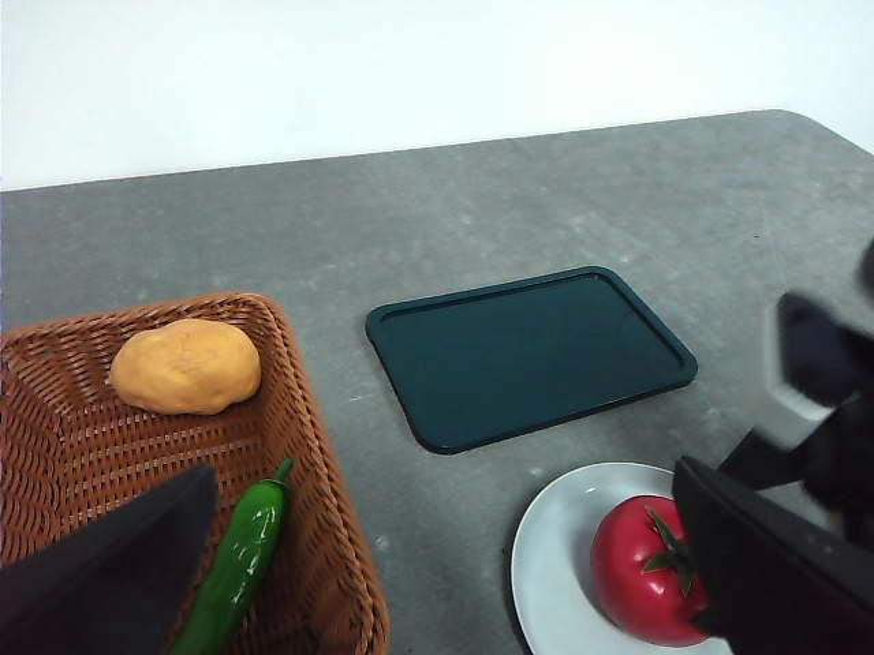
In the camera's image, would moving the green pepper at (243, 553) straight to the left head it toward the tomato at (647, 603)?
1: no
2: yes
1
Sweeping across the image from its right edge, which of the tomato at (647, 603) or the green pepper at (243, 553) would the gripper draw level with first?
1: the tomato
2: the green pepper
1
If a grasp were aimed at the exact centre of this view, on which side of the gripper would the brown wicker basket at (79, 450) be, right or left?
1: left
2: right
1
